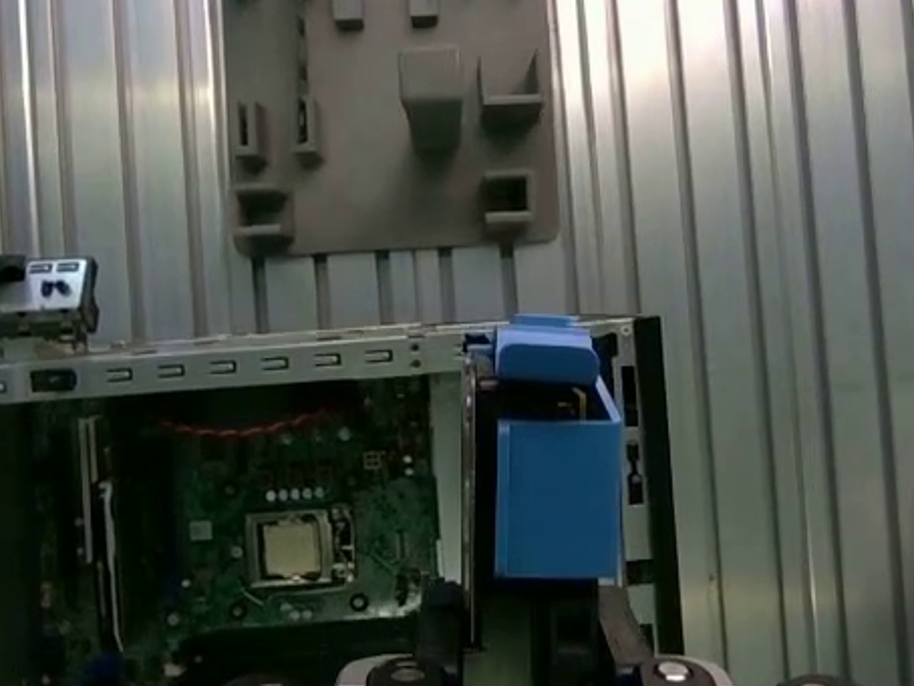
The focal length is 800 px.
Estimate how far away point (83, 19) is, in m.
0.51
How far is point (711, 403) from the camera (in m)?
0.51
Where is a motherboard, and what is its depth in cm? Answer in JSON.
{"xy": [238, 532], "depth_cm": 48.4}
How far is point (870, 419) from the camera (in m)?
0.52
